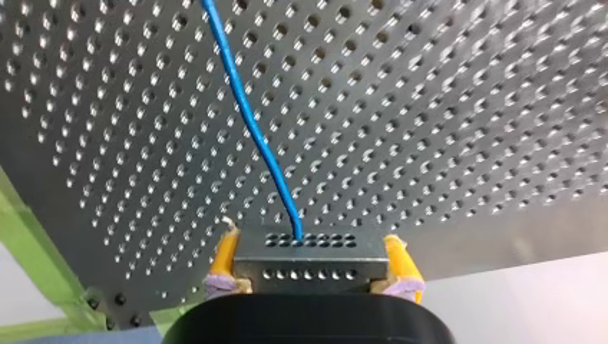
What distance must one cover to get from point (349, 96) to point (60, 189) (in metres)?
0.237

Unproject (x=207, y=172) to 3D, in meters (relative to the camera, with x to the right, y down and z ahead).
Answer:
(-0.076, -0.009, 0.331)

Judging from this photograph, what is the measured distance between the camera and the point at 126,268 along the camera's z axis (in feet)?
1.272

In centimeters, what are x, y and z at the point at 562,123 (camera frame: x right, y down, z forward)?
(17.9, -4.2, 30.3)

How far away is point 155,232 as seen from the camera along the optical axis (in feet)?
1.195

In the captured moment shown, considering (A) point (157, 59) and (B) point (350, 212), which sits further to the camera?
(B) point (350, 212)

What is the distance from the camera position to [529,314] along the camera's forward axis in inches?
16.13

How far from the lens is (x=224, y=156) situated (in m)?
0.323

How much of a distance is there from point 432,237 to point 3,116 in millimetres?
339

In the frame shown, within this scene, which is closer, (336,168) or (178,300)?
(336,168)

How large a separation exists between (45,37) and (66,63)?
0.020m

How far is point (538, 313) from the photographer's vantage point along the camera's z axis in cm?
40.9

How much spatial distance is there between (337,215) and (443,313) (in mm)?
157

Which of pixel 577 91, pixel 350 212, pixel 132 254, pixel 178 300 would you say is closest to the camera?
pixel 577 91

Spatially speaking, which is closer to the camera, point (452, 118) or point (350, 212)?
point (452, 118)

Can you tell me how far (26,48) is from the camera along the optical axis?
28.2 centimetres

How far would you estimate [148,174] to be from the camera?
1.092ft

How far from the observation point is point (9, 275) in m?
0.402

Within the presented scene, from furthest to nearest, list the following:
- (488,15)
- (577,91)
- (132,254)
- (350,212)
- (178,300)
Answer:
(178,300) > (132,254) > (350,212) > (577,91) > (488,15)

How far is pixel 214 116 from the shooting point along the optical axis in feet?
1.004

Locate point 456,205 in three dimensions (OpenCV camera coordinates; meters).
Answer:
(0.121, 0.017, 0.347)

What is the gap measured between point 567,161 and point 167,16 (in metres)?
0.297
